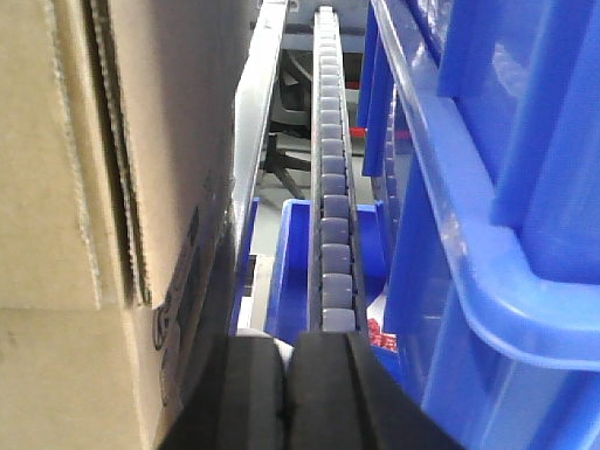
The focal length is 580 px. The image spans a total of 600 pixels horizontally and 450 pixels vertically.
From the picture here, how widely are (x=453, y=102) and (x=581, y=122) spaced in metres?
0.105

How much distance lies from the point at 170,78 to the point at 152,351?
0.335 feet

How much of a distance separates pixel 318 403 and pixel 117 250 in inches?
3.73

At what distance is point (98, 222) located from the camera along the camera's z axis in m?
0.153

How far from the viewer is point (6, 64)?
4.96 inches

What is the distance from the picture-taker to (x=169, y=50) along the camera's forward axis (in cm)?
20.6

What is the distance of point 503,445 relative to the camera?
21.2cm

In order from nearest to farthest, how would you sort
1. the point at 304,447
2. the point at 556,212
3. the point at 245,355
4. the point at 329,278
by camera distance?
the point at 304,447 < the point at 245,355 < the point at 556,212 < the point at 329,278

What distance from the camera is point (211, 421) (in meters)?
0.082

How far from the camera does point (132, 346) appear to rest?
19.0 centimetres

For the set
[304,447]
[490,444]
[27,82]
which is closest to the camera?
[304,447]

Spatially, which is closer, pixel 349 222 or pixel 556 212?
pixel 556 212

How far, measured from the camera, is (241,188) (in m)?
0.482

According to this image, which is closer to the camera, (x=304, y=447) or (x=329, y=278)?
(x=304, y=447)

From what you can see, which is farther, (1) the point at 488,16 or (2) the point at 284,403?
(1) the point at 488,16

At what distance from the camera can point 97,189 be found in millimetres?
148

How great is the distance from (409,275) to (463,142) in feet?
0.409

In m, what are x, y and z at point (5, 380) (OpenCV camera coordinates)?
(-0.099, 0.053, 0.196)

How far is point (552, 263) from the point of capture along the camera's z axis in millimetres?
164

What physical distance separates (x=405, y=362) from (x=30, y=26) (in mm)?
303

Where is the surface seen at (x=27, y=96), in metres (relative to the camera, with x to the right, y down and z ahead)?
(-0.062, -0.029, 0.130)

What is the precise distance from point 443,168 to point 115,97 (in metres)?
0.117

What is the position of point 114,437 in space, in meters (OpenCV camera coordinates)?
(-0.069, 0.079, 0.216)
